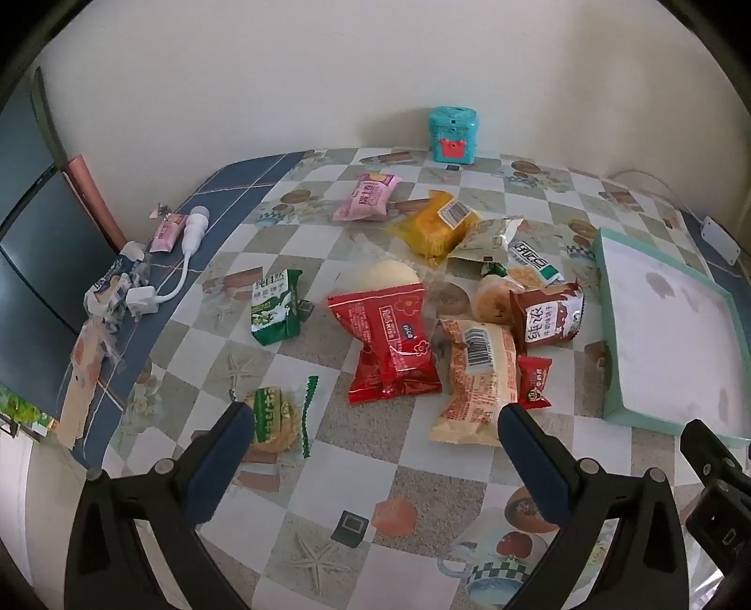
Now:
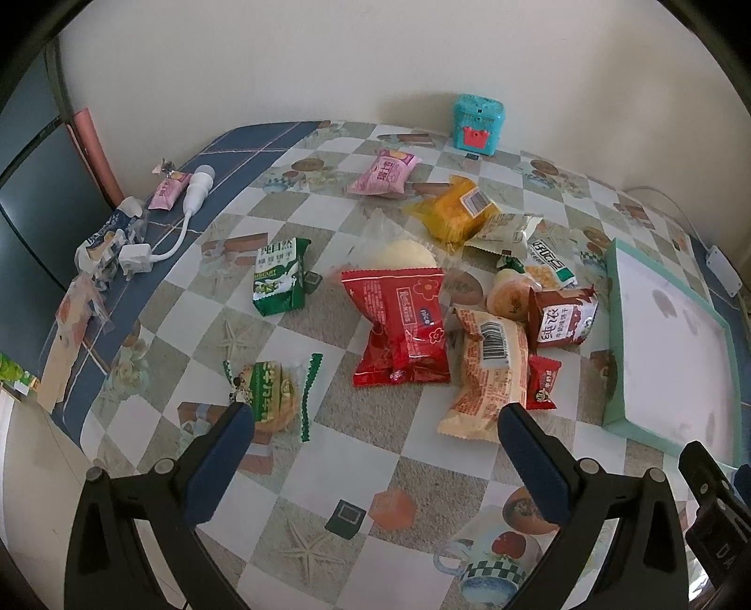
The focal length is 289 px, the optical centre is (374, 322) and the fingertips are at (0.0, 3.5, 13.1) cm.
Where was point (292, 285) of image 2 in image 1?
[286, 315]
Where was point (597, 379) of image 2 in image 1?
[594, 371]
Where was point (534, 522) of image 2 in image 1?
[538, 520]
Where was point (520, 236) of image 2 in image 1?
[500, 241]
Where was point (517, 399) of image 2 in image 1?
[507, 400]
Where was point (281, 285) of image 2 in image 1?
[276, 316]
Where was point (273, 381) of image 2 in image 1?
[274, 405]
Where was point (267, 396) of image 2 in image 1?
[269, 418]
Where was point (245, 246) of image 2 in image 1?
[242, 281]
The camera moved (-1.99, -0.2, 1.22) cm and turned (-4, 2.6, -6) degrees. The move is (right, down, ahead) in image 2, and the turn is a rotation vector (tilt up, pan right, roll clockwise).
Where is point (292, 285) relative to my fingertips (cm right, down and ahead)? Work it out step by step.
Same point in image 1: (286, 315)
Lens distortion: small
Without the rotation = (286, 315) rotated by (4, -2.6, 6) degrees = (273, 284)
Parallax in x = 273 − 292 = -19 px
Pixels from centre = 273 − 374 = -101 px
Depth = (focal length × move right − pixels from centre × move ahead) ÷ parallax = (289 × (-1.99) − (-101) × 1.22) ÷ (-19) = (-575.11 − (-123.22)) ÷ (-19) = -451.89 ÷ (-19) = 23.8 cm
Right of the camera ≈ -7.0 cm
Down from the camera ≈ -3.1 cm
Offset = (right, down, depth) − fingertips = (-7.0, -3.1, 23.8) − (0.0, 3.5, 13.1) = (-7.0, -6.6, 10.7) cm
Is that point where the fingertips would close? no
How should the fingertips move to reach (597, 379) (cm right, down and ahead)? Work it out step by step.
Same point in image 1: (594, 371)
Lens distortion: too large to triangulate
Depth ≈ 19.8 cm
Right of the camera ≈ 20.0 cm
Down from the camera ≈ 5.1 cm
Offset = (right, down, depth) − fingertips = (20.0, 5.1, 19.8) − (0.0, 3.5, 13.1) = (20.0, 1.6, 6.7) cm
Is that point where the fingertips would close? no
